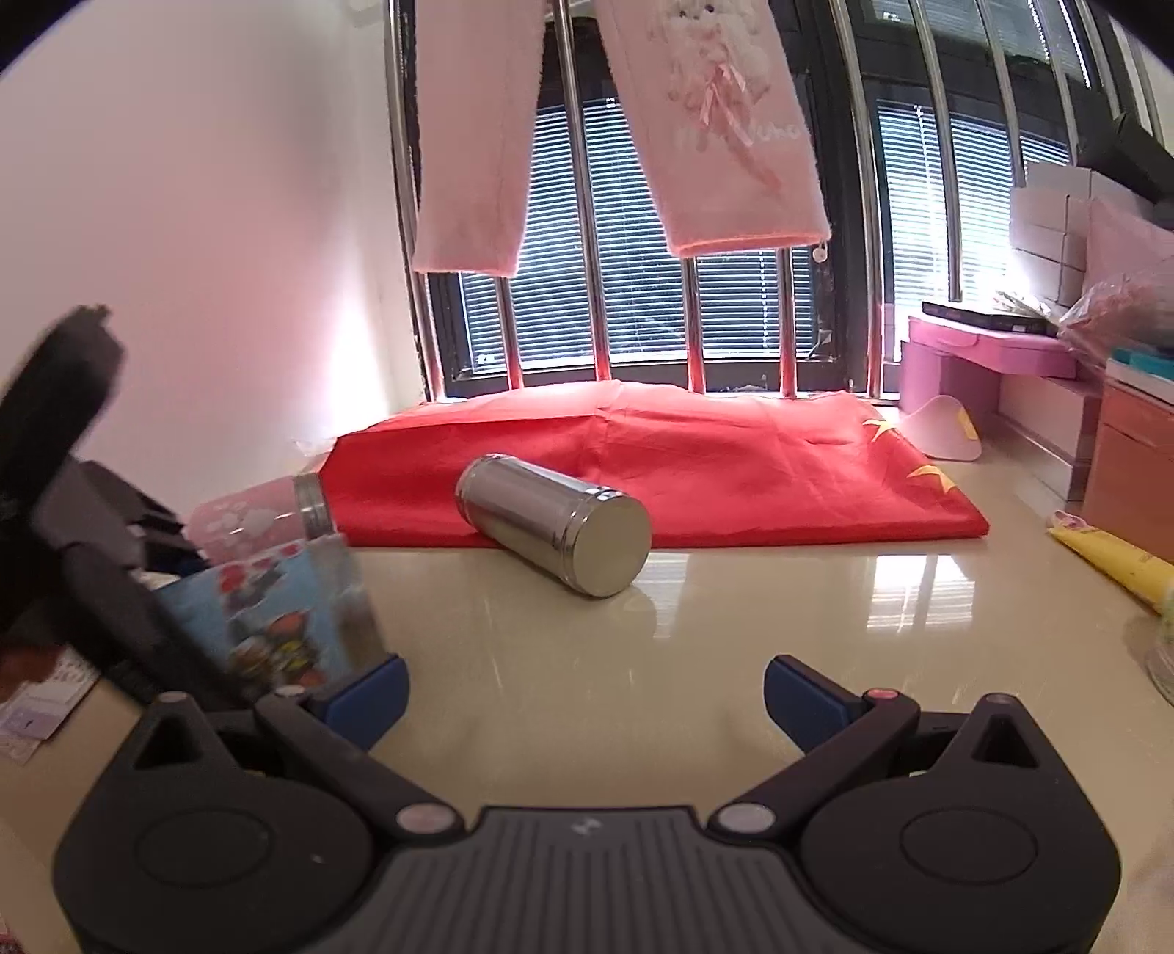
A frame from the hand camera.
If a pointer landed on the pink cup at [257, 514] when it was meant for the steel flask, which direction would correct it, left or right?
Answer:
right
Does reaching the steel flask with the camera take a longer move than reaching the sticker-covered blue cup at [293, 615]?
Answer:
yes
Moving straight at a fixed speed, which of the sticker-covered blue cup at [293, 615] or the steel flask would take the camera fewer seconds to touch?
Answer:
the sticker-covered blue cup
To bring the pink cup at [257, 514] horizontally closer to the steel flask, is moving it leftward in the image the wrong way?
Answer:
yes
